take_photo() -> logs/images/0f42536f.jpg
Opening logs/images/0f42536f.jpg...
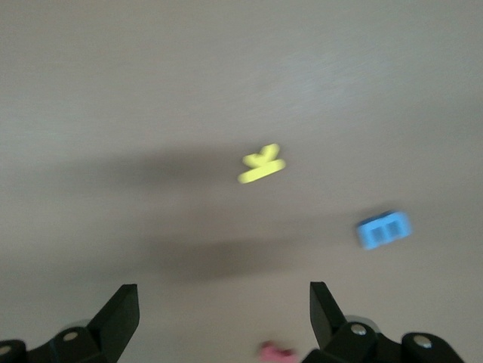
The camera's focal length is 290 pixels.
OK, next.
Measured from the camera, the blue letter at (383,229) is 9.6 inches away.
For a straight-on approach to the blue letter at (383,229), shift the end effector 5.1 inches right and 0.4 inches up.
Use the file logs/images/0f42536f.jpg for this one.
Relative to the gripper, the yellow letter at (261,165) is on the right.
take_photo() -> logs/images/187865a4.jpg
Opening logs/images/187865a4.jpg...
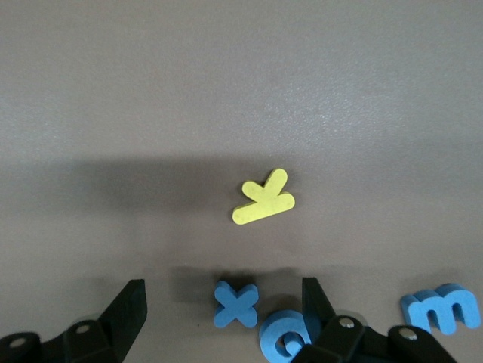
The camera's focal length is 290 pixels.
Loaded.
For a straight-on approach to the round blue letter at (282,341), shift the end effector 1.3 inches right and 1.3 inches down.
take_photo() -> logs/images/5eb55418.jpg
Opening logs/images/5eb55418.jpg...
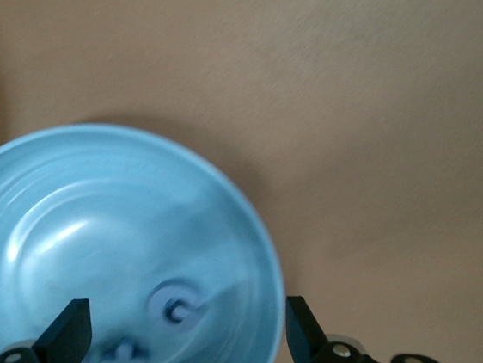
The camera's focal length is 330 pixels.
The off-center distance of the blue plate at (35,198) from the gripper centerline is 3.5 inches left.
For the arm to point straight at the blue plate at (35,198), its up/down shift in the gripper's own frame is 1.9 inches up.
